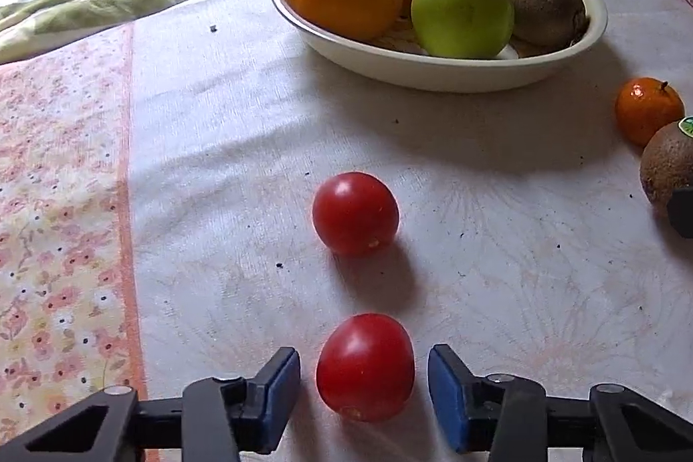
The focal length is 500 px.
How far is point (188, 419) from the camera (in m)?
0.085
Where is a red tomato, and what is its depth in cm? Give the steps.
Location: (366, 360)
Endpoints: (365, 313), (365, 421)
Span in pixels = 421 - 313 = 108 px
Real span ≈ 3.2 cm
Distance from the camera = focal length × real span / span in pixels = 500 × 3.2 / 108 = 14.8 cm
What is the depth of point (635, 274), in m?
0.185
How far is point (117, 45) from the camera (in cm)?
28.7
